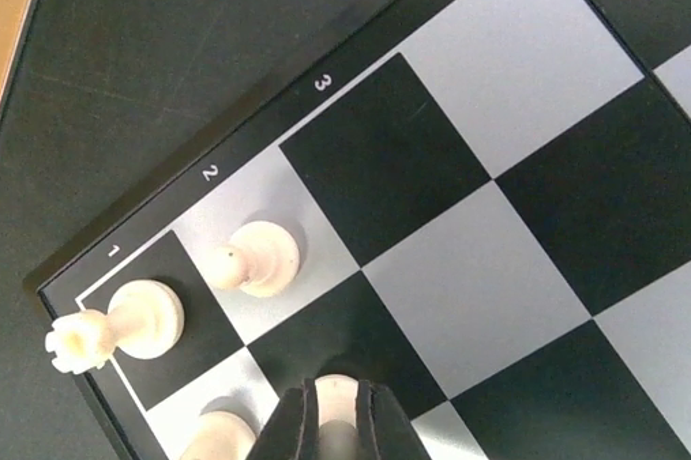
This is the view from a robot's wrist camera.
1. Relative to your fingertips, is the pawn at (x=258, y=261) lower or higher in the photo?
Higher
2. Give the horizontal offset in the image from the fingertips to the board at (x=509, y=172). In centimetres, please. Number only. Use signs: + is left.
-3.3
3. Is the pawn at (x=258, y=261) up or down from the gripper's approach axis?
up
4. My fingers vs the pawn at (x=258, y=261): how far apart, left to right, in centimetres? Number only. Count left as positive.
1.5
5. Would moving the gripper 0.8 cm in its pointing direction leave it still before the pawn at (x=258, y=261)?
Yep
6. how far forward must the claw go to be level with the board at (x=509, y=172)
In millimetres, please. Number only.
25
